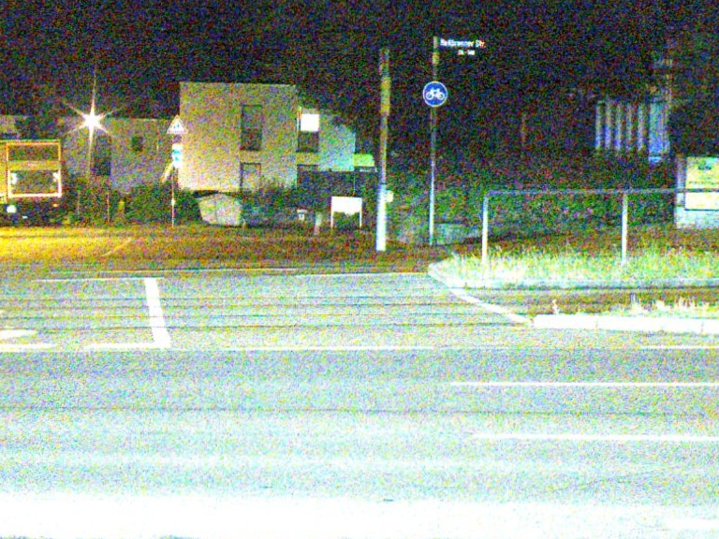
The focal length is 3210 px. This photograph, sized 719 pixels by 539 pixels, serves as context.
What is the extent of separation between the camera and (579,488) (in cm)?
1490

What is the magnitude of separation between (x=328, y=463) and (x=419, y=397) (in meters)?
3.61

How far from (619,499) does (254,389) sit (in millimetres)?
5864

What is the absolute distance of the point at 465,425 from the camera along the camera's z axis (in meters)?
17.8

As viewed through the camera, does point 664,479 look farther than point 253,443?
No

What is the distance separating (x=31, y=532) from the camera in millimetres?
12956

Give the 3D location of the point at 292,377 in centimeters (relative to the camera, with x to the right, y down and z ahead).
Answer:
(-44, 69, 2081)

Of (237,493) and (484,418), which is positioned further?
(484,418)

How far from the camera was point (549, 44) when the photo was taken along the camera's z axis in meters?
57.9

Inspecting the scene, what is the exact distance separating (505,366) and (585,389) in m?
1.81

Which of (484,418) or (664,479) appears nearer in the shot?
(664,479)

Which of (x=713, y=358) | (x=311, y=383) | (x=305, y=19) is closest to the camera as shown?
(x=311, y=383)

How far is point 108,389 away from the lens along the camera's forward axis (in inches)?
789

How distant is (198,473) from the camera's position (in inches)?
607

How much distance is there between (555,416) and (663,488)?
140 inches

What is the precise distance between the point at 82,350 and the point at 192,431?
6373mm

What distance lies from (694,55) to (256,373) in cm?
4273

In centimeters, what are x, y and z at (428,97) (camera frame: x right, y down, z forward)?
(130, -322, 6054)

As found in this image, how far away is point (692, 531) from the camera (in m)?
13.4

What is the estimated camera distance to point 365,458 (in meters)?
16.1

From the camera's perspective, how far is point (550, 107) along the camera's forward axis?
60085mm

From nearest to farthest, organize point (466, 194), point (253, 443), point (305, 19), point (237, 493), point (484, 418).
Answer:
point (237, 493), point (253, 443), point (484, 418), point (466, 194), point (305, 19)

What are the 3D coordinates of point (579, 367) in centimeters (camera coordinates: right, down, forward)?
(147, 65, 2157)
